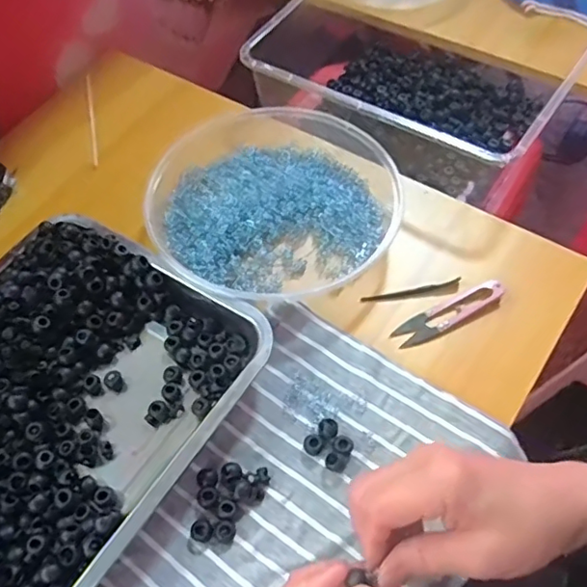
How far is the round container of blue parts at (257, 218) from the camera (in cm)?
53.1
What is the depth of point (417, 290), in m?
0.49
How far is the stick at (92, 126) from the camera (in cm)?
64.2
